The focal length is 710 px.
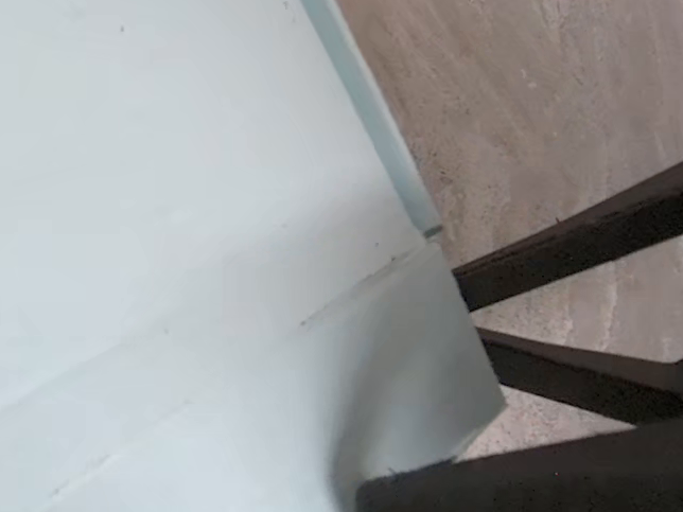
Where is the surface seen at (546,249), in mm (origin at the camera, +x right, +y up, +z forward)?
(40, 0, 185)

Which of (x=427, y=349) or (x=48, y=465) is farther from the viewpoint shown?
(x=427, y=349)

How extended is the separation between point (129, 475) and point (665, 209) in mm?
124

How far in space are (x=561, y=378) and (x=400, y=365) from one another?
0.052 metres

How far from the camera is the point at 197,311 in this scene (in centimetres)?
12.5

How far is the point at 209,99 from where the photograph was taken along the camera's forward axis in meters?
0.144

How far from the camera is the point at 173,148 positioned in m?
0.132

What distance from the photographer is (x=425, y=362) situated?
0.551 feet

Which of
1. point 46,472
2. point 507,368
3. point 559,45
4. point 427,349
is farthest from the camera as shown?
point 559,45

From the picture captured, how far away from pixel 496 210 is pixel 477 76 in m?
0.055

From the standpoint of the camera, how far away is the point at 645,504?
0.115m

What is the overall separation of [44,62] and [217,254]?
4.5cm

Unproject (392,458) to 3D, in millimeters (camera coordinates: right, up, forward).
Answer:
(9, -37, 151)

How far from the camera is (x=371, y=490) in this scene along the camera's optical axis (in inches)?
5.26

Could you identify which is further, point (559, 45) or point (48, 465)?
point (559, 45)

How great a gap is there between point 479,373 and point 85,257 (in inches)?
4.03

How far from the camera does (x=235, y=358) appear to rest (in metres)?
0.127

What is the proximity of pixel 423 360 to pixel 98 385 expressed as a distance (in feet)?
0.269

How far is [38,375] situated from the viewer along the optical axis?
0.317 ft

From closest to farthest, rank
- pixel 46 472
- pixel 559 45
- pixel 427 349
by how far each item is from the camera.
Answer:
pixel 46 472 → pixel 427 349 → pixel 559 45

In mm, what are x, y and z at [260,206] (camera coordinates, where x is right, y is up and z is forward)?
(-16, 9, 145)

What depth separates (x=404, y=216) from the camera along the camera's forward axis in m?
0.178

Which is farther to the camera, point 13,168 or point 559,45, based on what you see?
point 559,45
